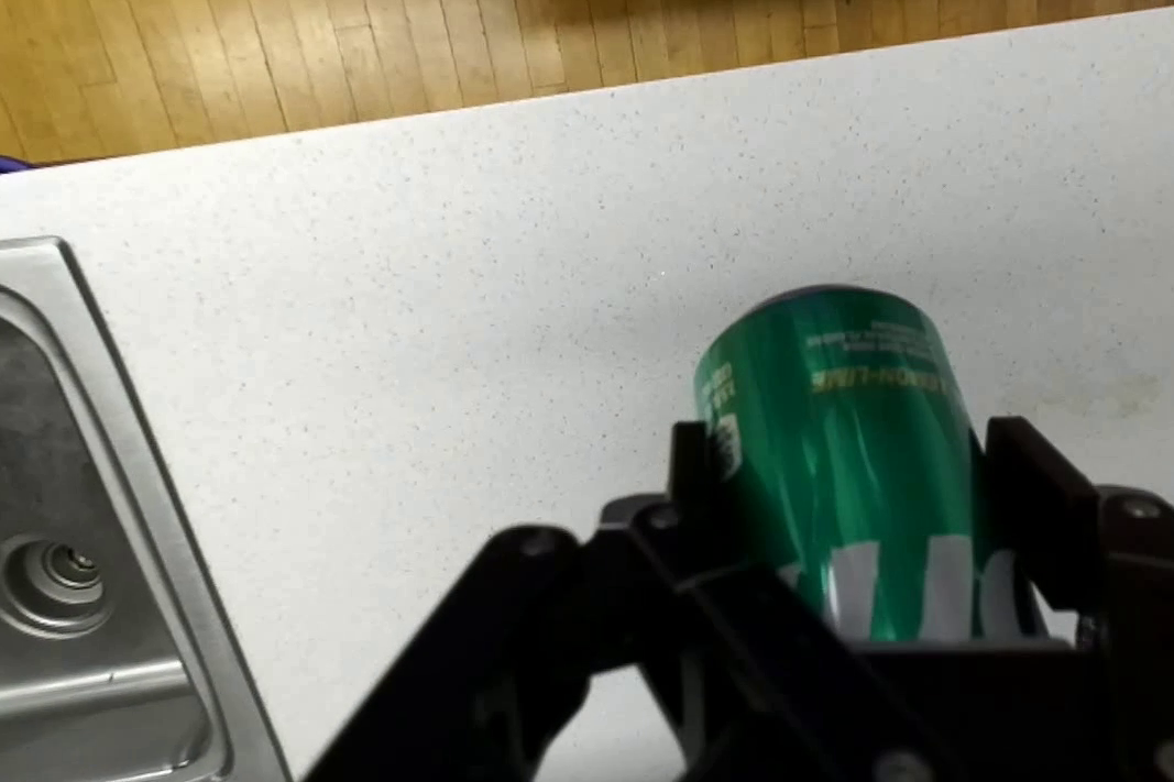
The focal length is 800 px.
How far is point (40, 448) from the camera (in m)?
0.71
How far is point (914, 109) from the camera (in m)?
0.57
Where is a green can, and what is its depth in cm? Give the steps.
Position in the image: (830, 400)
Opposite edges: (739, 522), (976, 440)
Span in the image = sqrt((976 - 739)^2 + (522 - 440)^2) = 251 px
True span ≈ 4.8 cm
Distance from the camera = focal length * true span / span in the image = 800 * 4.8 / 251 = 15.3 cm
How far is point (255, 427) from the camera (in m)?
0.60
